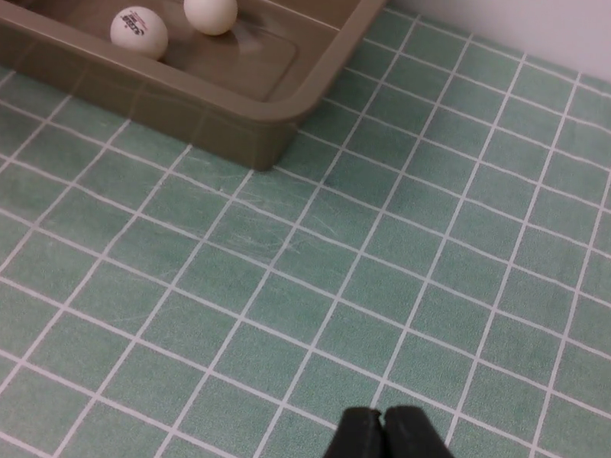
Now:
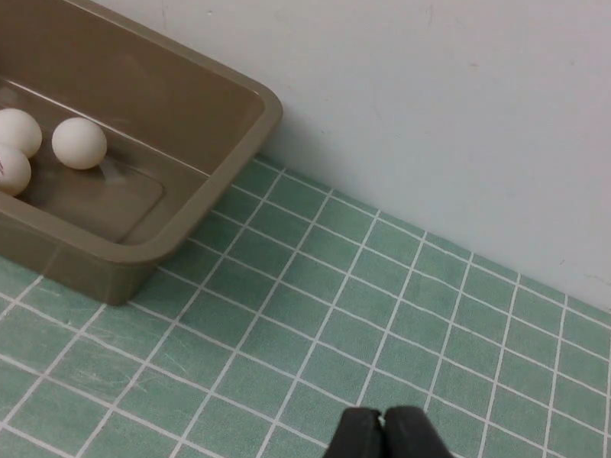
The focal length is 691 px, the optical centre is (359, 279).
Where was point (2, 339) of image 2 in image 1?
[161, 207]
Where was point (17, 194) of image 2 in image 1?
[158, 58]
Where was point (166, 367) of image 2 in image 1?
[316, 229]
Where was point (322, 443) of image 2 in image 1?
[478, 301]
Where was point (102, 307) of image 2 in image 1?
[250, 173]
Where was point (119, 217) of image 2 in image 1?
[256, 82]
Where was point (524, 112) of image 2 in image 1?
out of view
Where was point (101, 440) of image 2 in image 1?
[262, 299]
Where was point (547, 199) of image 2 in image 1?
out of view
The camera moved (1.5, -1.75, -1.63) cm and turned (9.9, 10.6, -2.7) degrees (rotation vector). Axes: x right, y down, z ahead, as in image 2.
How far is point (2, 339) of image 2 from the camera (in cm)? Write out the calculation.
Match in image 1: (161, 207)
Lens distortion: small
With the camera's turn undone = (161, 207) rotated by (-9.9, -10.6, 2.7) degrees = (15, 313)
Shift in y = 313 − 339 = -26 px
Pixels from centre = 313 − 279 = 34 px
Depth = (focal length × move down − pixels from centre × move ahead) ÷ shift = (691 × (-1.75) − 34 × (-1.63)) ÷ (-26) = (-1209.25 − (-55.42)) ÷ (-26) = -1153.83 ÷ (-26) = 44.4 cm
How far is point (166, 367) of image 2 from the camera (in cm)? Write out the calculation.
Match in image 1: (316, 229)
Lens distortion: small
With the camera's turn undone = (316, 229) rotated by (-9.9, -10.6, 2.7) degrees = (184, 344)
Shift in y = 344 − 367 = -23 px
Pixels from centre = 344 − 279 = 65 px
Depth = (focal length × move down − pixels from centre × move ahead) ÷ shift = (691 × (-1.75) − 65 × (-1.63)) ÷ (-23) = (-1209.25 − (-105.95)) ÷ (-23) = -1103.3 ÷ (-23) = 48.0 cm
